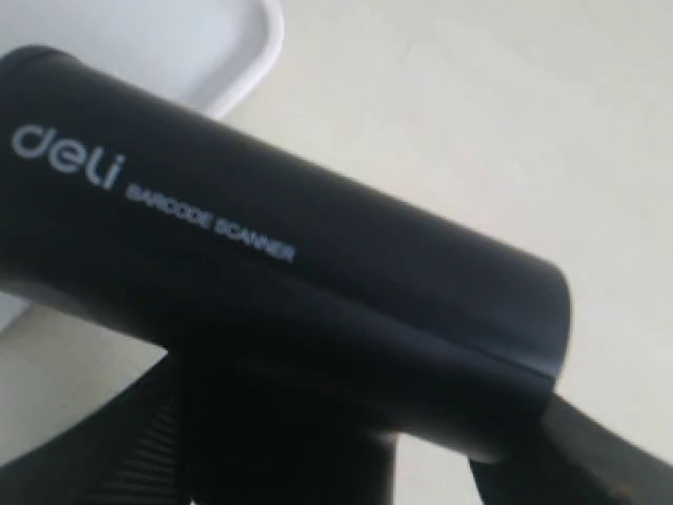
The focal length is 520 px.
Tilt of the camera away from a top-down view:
18 deg
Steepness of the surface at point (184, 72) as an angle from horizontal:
1 deg
